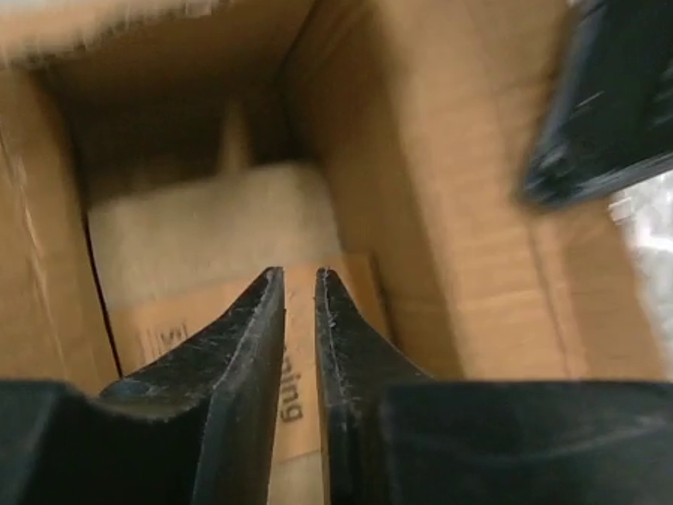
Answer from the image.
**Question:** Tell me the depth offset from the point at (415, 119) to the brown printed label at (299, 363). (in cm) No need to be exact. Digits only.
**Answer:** 5

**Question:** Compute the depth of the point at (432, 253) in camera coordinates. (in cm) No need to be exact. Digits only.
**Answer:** 19

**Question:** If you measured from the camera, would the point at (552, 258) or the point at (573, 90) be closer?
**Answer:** point at (573, 90)

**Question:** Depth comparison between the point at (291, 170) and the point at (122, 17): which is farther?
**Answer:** point at (291, 170)

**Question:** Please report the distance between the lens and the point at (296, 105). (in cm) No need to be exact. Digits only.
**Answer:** 29

